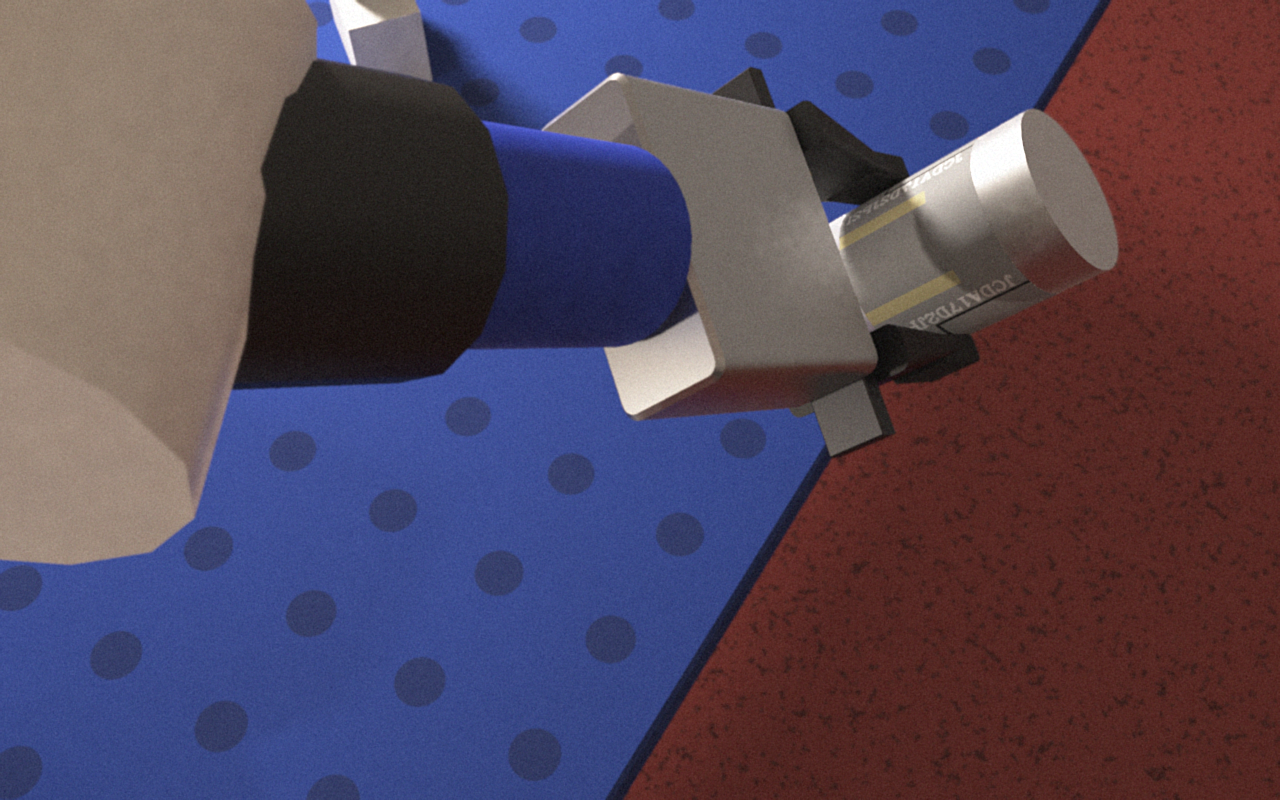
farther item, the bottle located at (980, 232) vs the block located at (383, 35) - the block
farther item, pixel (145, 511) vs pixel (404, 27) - pixel (404, 27)
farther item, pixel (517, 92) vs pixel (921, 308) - pixel (517, 92)
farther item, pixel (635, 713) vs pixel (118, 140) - pixel (635, 713)
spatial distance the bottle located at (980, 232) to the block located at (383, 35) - 382mm
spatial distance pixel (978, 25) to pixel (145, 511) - 608mm
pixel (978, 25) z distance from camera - 684mm
